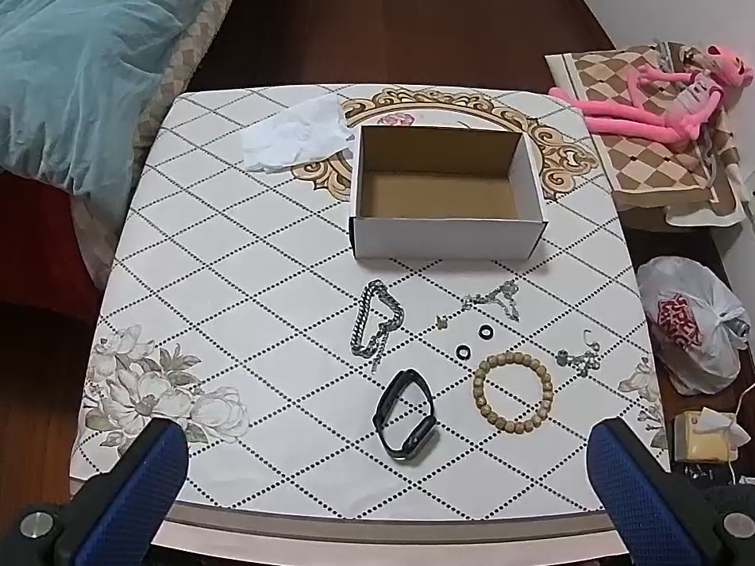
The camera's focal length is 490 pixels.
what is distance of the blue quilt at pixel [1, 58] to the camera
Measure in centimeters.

~40.8 cm.

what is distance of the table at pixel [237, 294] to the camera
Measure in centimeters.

~46.5 cm.

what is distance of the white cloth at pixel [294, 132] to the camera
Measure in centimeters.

~56.1 cm.

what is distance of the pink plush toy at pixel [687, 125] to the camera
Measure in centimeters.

~78.2 cm.

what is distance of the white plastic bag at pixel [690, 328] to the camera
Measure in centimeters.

~74.2 cm.

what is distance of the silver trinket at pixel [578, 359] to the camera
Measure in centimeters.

~43.9 cm.

